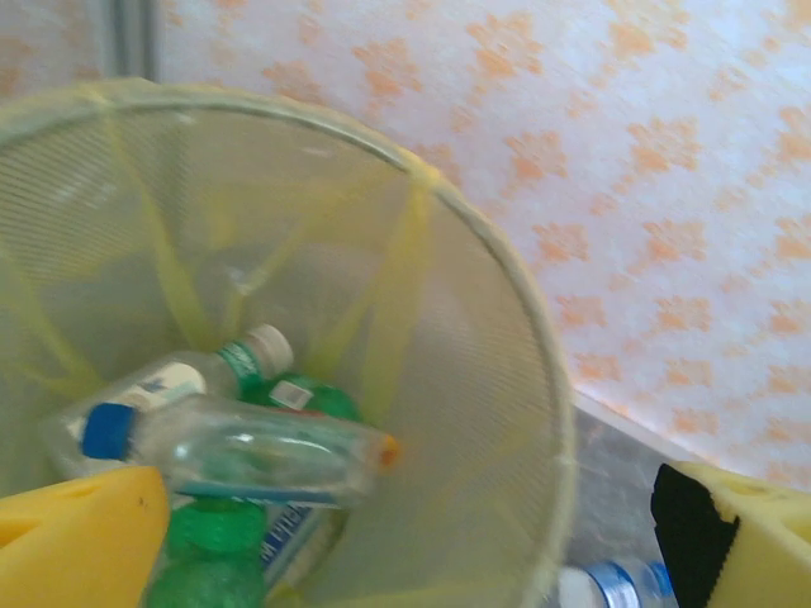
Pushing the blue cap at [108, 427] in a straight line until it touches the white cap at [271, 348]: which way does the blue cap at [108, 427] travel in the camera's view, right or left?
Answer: right
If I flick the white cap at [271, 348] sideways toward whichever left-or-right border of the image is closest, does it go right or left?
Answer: left
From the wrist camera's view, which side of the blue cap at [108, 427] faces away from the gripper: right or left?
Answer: left
